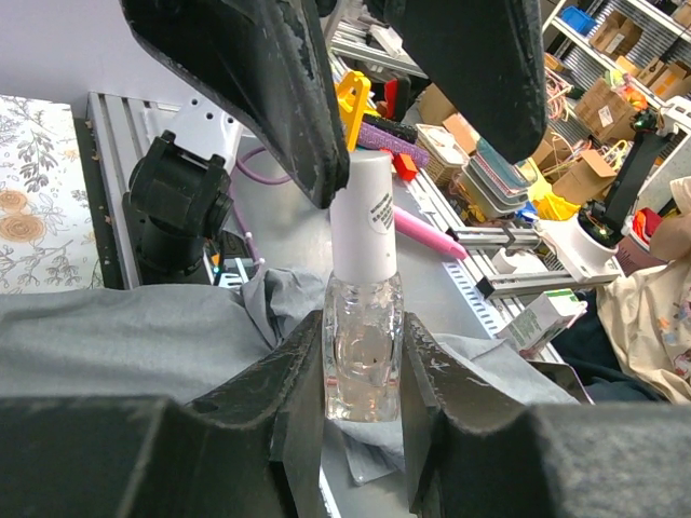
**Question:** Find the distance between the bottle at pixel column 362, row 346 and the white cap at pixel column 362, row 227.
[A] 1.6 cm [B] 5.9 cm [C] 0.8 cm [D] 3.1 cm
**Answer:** D

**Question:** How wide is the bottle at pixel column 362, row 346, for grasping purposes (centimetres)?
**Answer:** 1.9 cm

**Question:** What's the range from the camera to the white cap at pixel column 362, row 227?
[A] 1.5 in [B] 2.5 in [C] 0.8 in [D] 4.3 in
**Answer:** D

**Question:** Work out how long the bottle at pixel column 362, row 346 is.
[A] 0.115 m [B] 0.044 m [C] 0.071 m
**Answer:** C

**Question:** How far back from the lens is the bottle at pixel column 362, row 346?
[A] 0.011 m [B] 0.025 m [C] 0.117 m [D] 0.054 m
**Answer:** C

